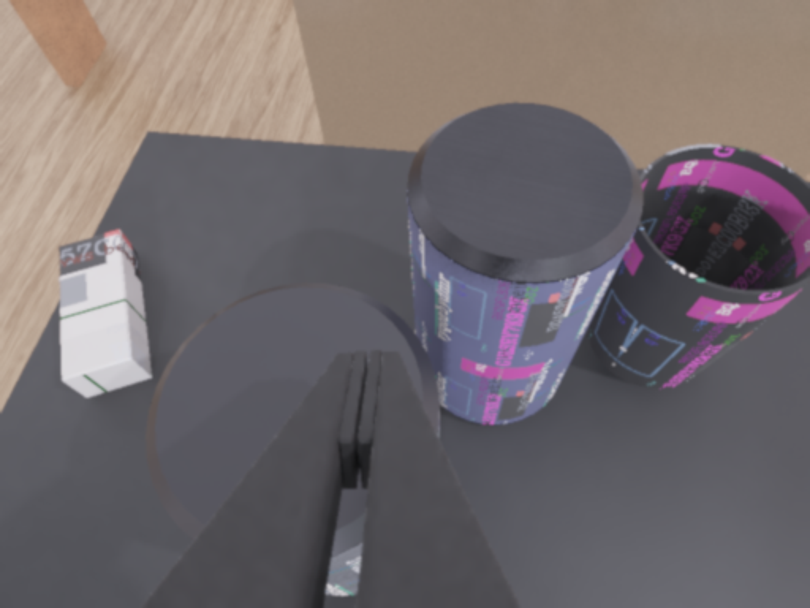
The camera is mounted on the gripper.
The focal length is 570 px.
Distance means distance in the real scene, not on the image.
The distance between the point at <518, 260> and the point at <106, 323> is 20 cm.
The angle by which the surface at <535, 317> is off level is 90 deg.
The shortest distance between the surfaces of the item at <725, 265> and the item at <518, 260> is 1 cm.
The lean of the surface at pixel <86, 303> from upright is 90 deg.
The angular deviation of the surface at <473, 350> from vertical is 0 deg.
